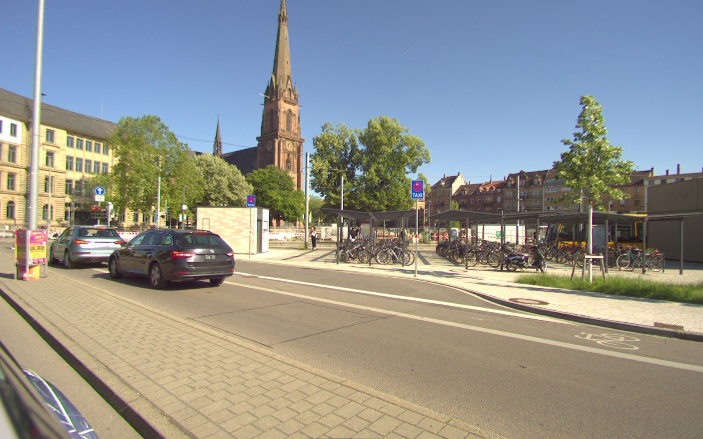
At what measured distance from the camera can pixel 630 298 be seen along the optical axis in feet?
28.7

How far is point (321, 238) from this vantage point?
48.2m

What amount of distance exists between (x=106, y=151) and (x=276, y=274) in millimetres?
65381

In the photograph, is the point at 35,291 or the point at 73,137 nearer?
the point at 35,291

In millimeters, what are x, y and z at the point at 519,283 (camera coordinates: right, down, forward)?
(5718, 2087, 12053)

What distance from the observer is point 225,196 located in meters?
72.0

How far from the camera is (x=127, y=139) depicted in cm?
6570

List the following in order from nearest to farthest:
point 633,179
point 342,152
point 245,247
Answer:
point 633,179
point 245,247
point 342,152

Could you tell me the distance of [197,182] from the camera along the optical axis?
220 ft

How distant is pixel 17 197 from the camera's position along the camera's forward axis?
61.8 metres

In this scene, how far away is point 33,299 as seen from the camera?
273 inches

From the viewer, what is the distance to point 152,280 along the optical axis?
8976 millimetres

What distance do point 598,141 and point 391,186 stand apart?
156 feet

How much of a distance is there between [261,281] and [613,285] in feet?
33.2

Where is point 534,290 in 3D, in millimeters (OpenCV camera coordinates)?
(5070, 1888, 9842)

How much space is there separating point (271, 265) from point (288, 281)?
17.3 feet

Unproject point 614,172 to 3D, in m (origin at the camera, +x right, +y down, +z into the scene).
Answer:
(7.83, -1.30, 10.66)

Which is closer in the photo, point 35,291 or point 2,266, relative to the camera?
point 35,291

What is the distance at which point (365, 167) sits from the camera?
66566 millimetres

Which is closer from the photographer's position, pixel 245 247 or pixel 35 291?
pixel 35 291

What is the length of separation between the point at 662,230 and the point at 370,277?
71.4 ft

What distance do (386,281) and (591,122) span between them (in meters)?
8.14

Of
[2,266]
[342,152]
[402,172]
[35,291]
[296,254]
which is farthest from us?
[342,152]
